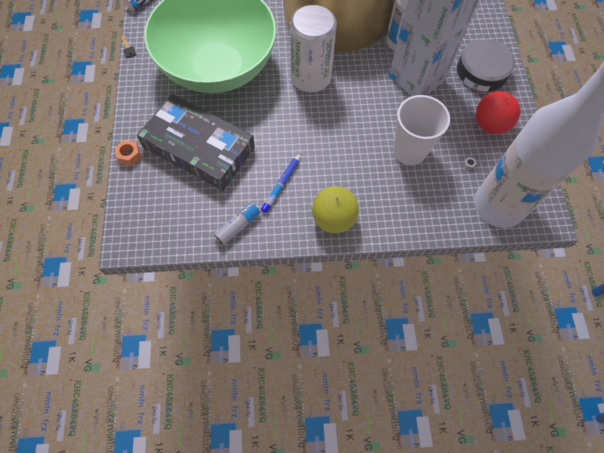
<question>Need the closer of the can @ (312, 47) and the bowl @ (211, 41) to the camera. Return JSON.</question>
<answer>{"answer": "can"}</answer>
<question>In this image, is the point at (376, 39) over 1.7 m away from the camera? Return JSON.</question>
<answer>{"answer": false}</answer>
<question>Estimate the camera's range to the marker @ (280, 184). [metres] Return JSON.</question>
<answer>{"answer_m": 0.723}</answer>
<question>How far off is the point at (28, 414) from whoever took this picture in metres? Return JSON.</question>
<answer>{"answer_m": 1.405}</answer>
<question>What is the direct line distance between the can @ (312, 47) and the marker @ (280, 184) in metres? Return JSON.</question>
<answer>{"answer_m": 0.200}</answer>
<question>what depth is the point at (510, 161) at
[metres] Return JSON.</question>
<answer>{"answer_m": 0.609}</answer>
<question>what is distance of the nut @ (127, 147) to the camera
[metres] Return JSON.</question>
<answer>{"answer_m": 0.748}</answer>
